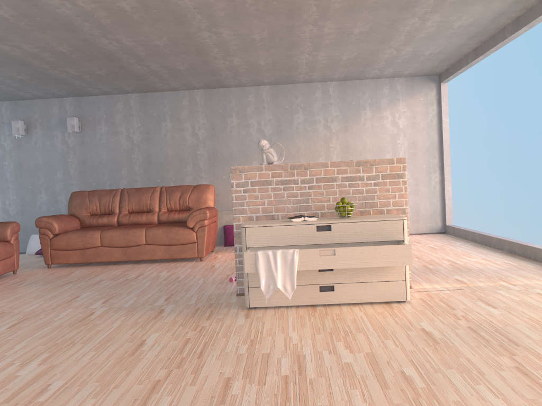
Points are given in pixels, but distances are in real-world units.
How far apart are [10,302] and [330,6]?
3.83 meters

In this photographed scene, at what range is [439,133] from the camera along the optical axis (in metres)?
7.32

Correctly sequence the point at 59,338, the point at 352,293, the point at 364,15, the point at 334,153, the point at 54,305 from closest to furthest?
1. the point at 59,338
2. the point at 352,293
3. the point at 54,305
4. the point at 364,15
5. the point at 334,153

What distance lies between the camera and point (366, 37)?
5196 millimetres

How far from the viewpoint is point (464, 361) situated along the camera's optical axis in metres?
2.23

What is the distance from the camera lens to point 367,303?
3381 millimetres

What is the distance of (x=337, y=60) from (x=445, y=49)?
1344 millimetres

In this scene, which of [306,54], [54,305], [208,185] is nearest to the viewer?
[54,305]

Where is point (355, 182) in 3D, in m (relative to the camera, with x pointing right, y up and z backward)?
(0.68, 0.16, -3.77)

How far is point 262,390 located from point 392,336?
95 cm

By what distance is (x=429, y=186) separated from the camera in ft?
24.1

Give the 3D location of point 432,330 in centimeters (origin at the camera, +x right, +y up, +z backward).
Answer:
(94, -74, -272)

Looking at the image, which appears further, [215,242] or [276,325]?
[215,242]

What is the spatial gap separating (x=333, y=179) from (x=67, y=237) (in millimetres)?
3681

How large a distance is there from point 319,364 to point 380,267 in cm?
122

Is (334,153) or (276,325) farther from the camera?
(334,153)

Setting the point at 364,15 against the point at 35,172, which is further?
the point at 35,172

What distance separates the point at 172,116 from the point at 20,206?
9.47ft

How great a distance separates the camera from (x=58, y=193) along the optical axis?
7.57 meters

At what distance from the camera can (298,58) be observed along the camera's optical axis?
233 inches

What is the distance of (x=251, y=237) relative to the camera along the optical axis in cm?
336

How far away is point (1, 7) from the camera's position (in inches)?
152

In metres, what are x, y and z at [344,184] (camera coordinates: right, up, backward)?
(0.59, 0.15, -3.77)
